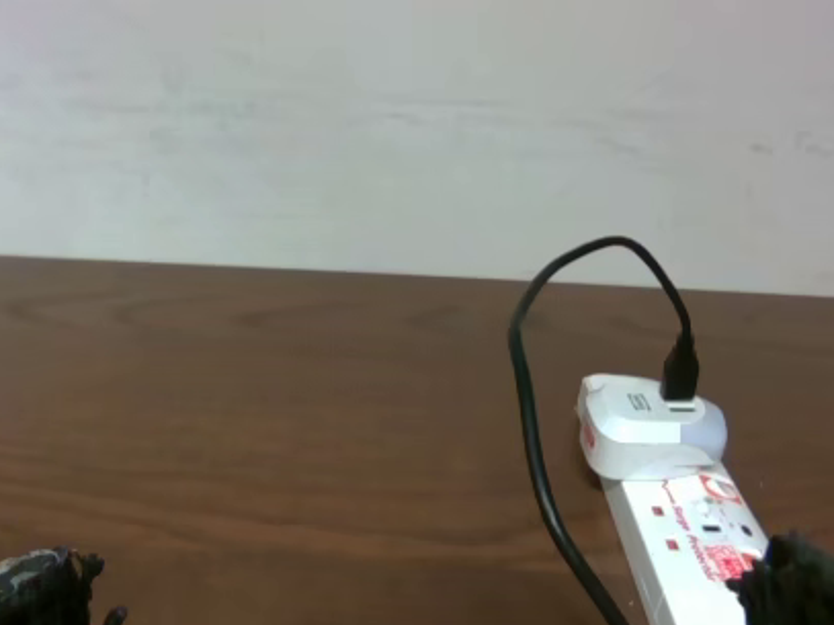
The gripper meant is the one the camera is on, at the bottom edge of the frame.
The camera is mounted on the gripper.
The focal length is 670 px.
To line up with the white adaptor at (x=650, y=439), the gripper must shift right.
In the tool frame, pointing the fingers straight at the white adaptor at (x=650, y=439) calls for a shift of 121 mm to the right and 100 mm down.
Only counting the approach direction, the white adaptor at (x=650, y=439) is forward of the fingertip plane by 215 mm.
